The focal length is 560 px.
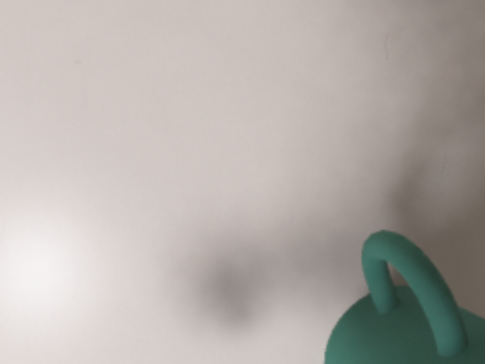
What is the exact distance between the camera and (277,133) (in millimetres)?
225

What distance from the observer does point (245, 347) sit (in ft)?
0.746

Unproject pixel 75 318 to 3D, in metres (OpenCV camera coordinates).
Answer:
(-0.069, 0.056, 0.218)

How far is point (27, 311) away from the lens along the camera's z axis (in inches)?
8.47

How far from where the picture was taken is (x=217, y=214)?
0.223 meters

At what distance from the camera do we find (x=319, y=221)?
22.9 cm

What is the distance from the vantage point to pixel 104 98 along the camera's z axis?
215 millimetres

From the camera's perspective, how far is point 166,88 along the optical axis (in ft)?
0.717

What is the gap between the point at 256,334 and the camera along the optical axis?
228 mm

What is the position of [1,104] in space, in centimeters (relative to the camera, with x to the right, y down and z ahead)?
(-9.8, -2.9, 21.0)

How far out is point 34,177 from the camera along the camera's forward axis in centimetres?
21.3
